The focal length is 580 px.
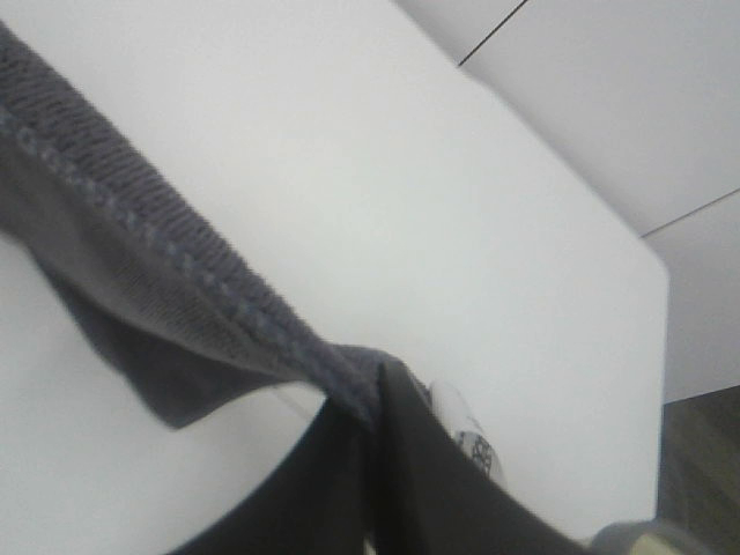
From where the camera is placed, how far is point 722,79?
0.630 meters

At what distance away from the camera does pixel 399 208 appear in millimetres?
631

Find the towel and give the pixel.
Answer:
[150, 301]

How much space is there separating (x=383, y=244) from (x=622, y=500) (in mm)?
369

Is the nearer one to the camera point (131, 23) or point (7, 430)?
point (7, 430)

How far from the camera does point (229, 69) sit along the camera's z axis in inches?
22.37

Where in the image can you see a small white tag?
[470, 434]

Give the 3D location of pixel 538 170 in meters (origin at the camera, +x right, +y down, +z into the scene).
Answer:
(0.243, -0.126, 0.841)

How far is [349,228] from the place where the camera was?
571 mm

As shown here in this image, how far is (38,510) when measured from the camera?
0.324m

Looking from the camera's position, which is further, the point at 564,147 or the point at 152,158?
the point at 564,147

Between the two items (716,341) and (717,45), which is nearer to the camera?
(717,45)

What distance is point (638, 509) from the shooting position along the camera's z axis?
24.59 inches

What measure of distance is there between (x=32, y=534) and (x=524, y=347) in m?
0.477

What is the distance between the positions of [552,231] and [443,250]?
0.213 meters

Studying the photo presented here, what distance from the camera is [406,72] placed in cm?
76.8

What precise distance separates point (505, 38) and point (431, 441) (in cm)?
73.5

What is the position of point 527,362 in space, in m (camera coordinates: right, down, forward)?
(0.170, 0.113, 0.624)

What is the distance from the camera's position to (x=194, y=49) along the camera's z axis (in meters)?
0.553
